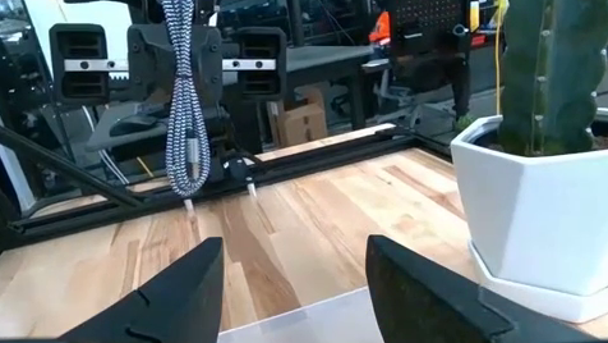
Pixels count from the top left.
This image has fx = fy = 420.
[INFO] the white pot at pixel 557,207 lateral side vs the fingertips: right
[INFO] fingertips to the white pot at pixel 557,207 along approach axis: 0.18 m
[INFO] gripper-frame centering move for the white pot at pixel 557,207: 0.20 m right and 0.07 m down
